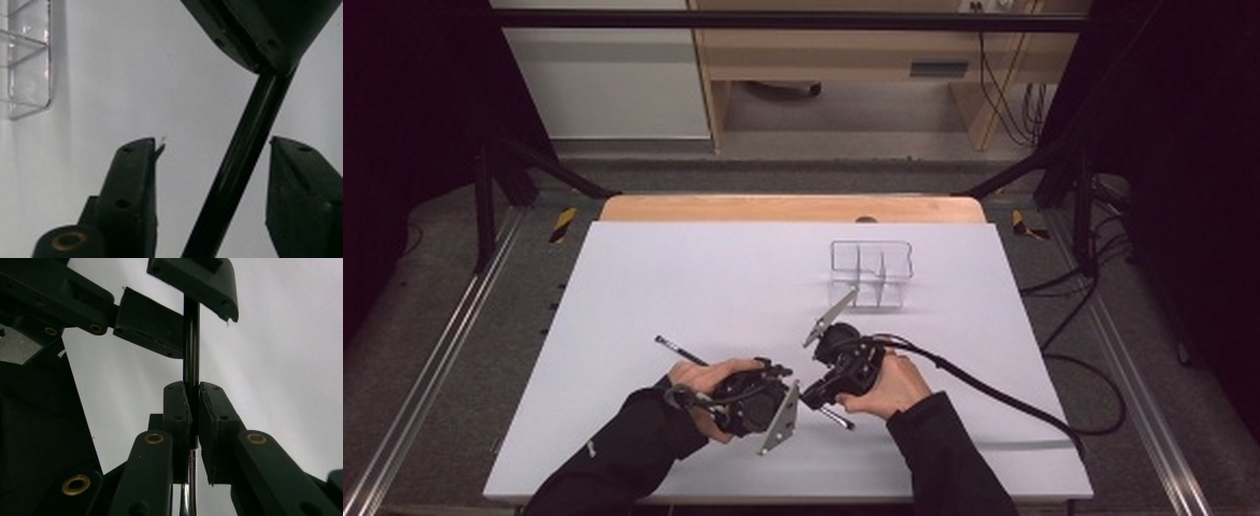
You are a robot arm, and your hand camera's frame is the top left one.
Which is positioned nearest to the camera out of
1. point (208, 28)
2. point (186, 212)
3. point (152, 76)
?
point (208, 28)

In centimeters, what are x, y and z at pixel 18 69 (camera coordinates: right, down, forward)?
(-9.9, -3.8, 27.2)

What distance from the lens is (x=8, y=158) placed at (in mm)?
317

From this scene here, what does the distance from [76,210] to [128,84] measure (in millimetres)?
86

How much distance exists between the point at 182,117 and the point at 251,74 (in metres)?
0.042

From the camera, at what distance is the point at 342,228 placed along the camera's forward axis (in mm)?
67

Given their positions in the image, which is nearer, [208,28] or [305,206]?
[305,206]

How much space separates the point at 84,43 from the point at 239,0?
0.662ft

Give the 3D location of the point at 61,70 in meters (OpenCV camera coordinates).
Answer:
(-0.074, -0.039, 0.284)

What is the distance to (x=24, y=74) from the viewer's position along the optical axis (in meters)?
0.275

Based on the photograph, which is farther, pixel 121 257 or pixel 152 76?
pixel 152 76

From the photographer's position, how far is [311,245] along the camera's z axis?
0.074 meters

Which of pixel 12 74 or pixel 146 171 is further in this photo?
pixel 12 74

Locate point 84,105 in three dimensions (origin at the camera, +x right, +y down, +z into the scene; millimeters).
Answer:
(-55, -14, 265)

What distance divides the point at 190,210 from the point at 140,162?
4.59 inches

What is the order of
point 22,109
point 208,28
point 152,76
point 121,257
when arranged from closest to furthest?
point 121,257 < point 208,28 < point 152,76 < point 22,109

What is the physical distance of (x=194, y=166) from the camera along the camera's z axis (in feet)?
0.672

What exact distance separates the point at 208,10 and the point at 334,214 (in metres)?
0.051

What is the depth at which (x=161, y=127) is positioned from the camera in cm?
22.1

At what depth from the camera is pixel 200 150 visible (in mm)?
203

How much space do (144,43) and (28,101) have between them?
92 millimetres

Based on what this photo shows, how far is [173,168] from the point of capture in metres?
0.213

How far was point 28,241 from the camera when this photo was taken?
291 millimetres
